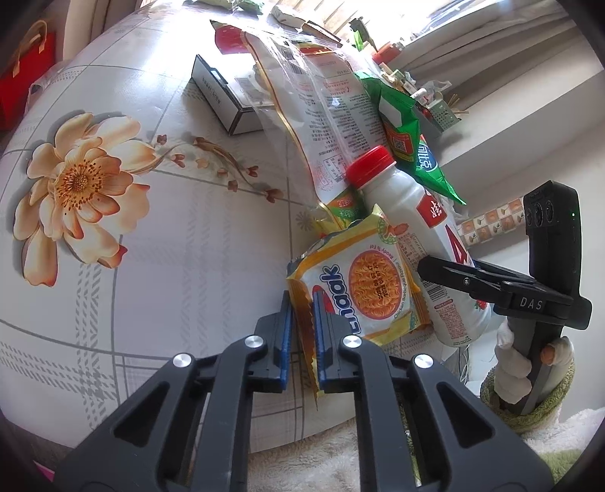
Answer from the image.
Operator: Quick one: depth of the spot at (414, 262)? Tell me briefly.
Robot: Maybe 164 mm.
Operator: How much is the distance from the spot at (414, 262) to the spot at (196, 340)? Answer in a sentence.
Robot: I'd say 156 mm.
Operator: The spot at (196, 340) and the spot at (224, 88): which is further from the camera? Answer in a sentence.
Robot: That's the spot at (224, 88).
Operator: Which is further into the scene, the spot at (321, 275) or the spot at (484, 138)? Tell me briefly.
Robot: Farther: the spot at (484, 138)
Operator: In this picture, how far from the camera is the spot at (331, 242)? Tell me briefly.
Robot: About 127 mm from the camera.
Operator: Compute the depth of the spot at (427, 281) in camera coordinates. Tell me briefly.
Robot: 157 mm or so.
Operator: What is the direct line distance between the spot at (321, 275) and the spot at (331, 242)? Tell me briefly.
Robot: 19 mm
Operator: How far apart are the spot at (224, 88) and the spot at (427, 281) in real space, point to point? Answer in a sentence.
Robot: I get 203 mm.
